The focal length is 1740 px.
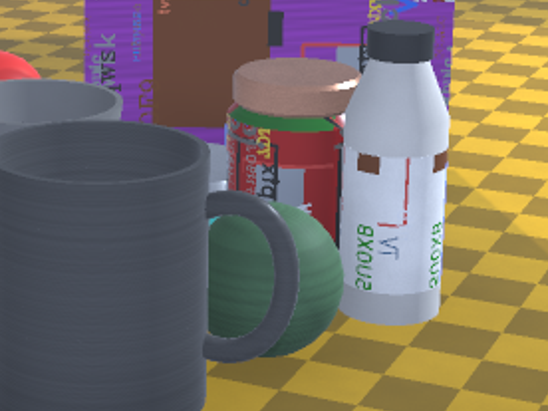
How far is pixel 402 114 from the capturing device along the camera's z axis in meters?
0.763

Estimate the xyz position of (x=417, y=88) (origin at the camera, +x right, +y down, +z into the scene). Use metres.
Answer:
(0.063, -0.052, 0.766)

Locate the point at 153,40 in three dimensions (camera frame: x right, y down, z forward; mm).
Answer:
(-66, -90, 948)

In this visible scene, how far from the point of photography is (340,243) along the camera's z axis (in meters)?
0.800

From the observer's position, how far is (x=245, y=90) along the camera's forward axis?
2.626 ft

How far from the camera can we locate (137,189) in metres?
0.641

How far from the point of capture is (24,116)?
851 millimetres

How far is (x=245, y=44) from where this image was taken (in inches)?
37.46

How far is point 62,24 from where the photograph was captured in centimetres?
136.7

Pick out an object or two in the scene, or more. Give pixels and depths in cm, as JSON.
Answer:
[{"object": "mug", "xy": [110, 278], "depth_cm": 64.8}, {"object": "ball", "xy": [253, 278], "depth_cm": 71.6}]

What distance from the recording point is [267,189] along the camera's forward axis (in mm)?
802
